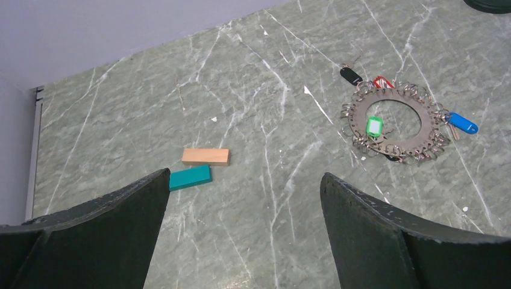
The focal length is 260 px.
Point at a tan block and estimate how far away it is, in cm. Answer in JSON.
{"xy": [197, 156], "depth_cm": 41.7}
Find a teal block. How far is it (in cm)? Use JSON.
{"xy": [194, 177], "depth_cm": 40.1}
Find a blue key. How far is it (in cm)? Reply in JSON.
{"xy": [458, 120], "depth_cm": 40.8}
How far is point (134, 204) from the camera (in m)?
0.11
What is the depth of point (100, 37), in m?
0.55
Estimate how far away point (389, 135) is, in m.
0.41
